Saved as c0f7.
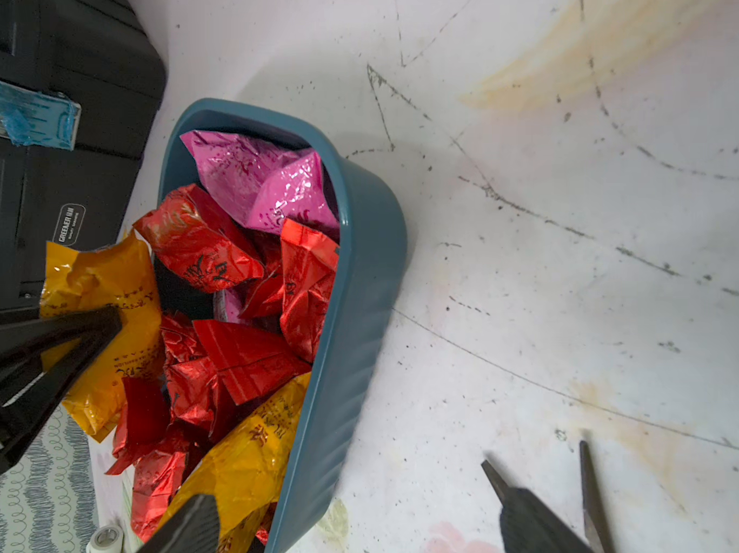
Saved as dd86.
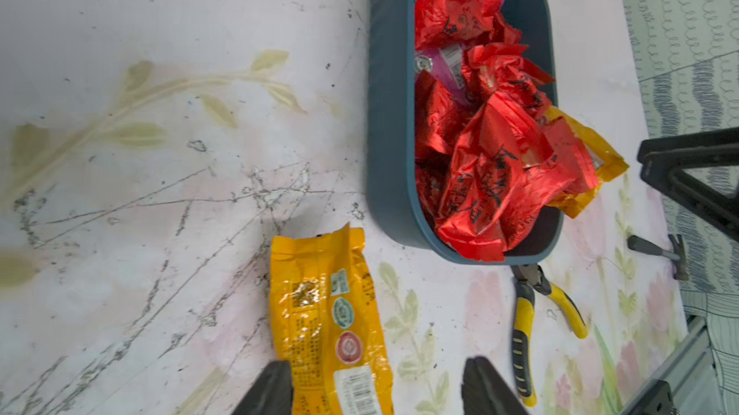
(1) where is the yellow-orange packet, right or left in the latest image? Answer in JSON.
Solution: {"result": "right"}
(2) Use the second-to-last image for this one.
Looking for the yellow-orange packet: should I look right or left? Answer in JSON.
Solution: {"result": "left"}
